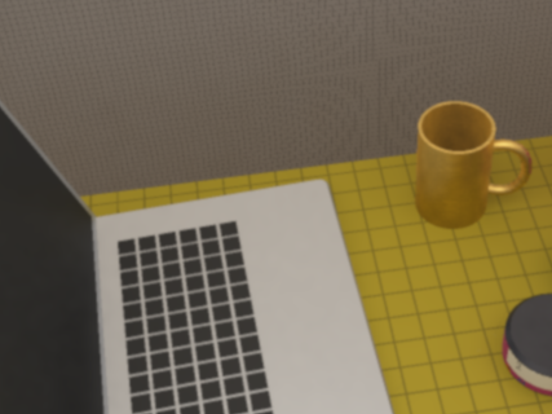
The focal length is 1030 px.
Say which is nearer to the lens: the laptop at (157, 342) or the spot at (255, 155). Use a full sentence. The laptop at (157, 342) and the spot at (255, 155) differ in depth, and the closer of them is the laptop at (157, 342).
I'd like the distance from the camera to the spot at (82, 179). Use a full sentence. The distance between the camera and the spot at (82, 179) comes out to 55.8 inches.
What's the z-distance of the spot at (35, 13) from the camera? Use a full sentence. From where the picture was taken, the spot at (35, 13) is about 47.8 inches away.
how far away is the spot at (447, 133) from the camera in this shot
Use a full sentence. The camera sees the spot at (447, 133) at a depth of 37.6 inches.
Which is the closer of the two, the spot at (225, 175) or the spot at (43, 337)? Use a full sentence. Out of the spot at (225, 175) and the spot at (43, 337), closest to the camera is the spot at (43, 337).
